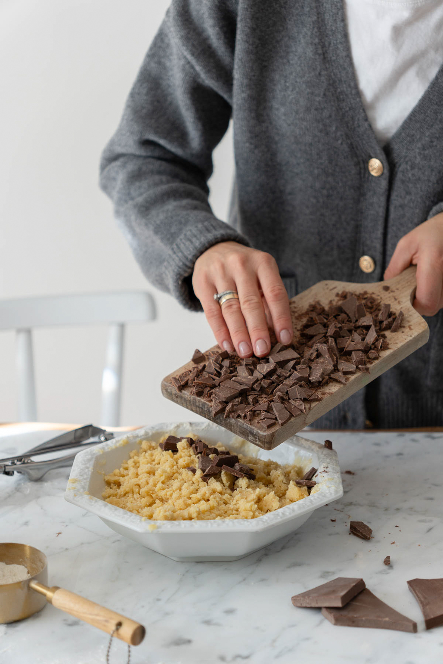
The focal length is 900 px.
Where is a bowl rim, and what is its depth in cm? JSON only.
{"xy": [202, 525], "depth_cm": 79.7}
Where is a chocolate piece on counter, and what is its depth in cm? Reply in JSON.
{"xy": [368, 614], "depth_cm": 78.5}
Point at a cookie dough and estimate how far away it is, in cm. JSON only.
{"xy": [194, 495], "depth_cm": 86.0}
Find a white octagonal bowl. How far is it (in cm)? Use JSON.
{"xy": [202, 531], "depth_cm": 79.4}
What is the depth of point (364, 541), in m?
0.898
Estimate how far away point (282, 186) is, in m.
1.281
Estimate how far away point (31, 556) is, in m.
0.832
